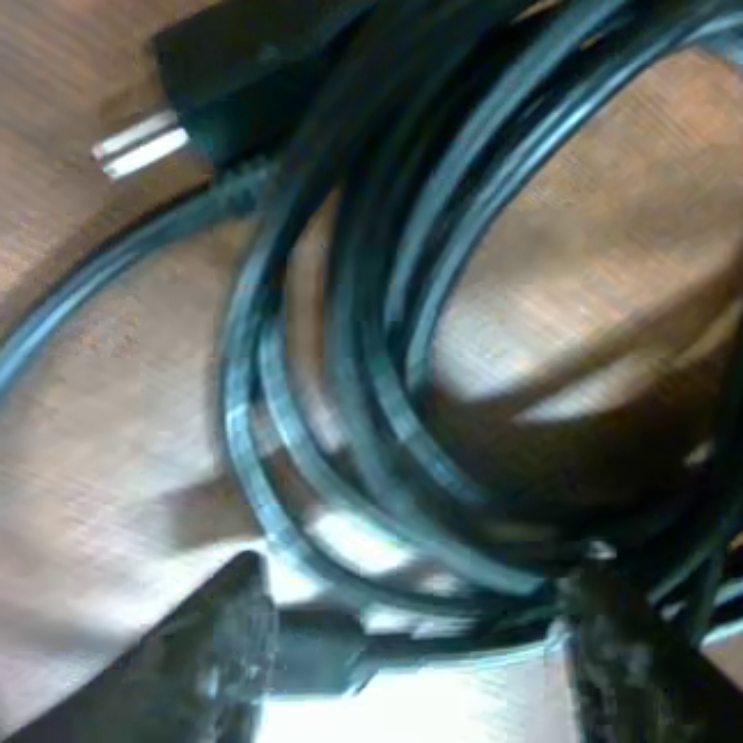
**Give the pixel coordinates of a black plug. It may not be in the frame, in which case answer NOT_FOUND.**
column 239, row 67

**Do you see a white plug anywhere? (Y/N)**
N

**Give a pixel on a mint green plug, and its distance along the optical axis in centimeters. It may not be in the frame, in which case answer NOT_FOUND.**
NOT_FOUND

